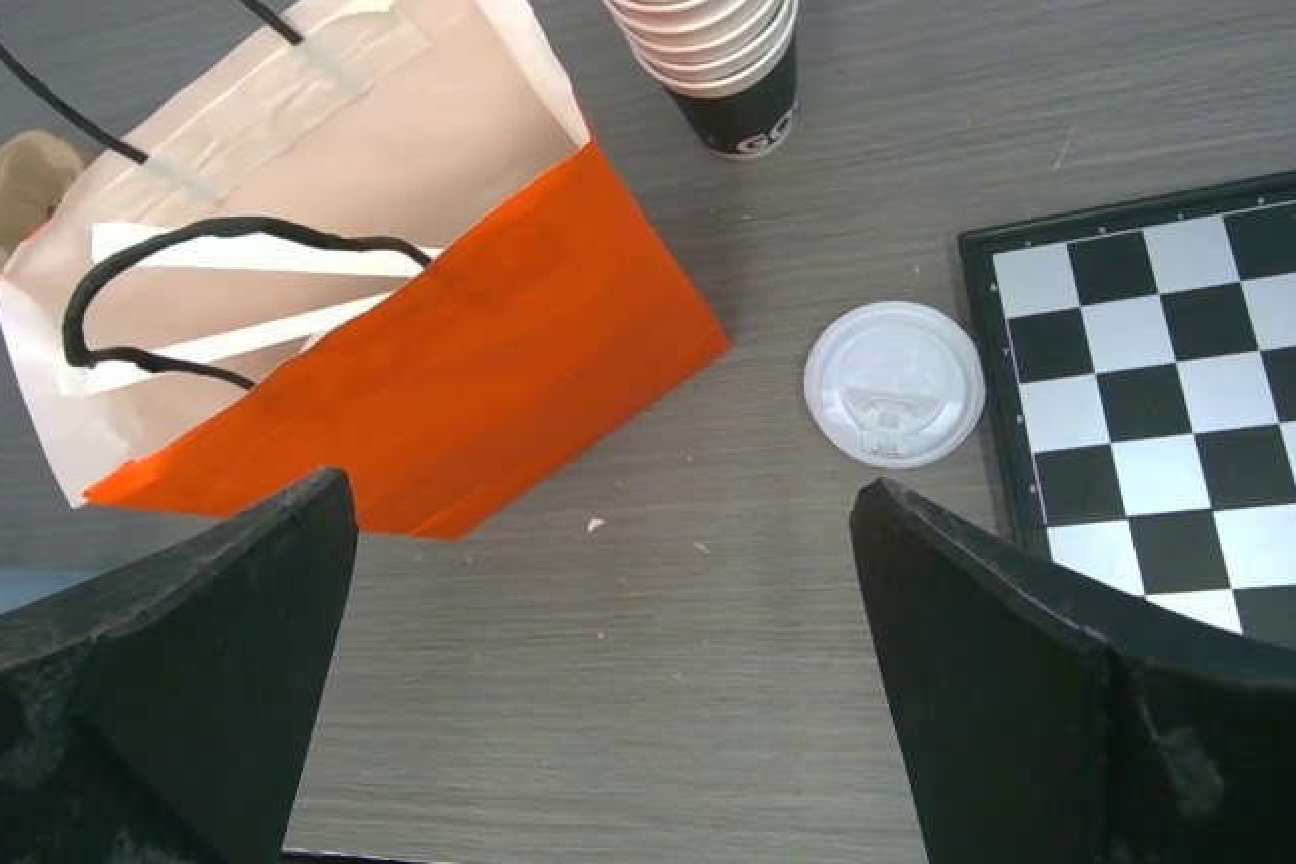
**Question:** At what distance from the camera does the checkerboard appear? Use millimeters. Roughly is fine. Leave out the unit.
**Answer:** 414

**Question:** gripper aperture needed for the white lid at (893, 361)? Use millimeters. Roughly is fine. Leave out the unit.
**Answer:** 91

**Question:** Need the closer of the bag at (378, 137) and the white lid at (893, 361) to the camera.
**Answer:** bag

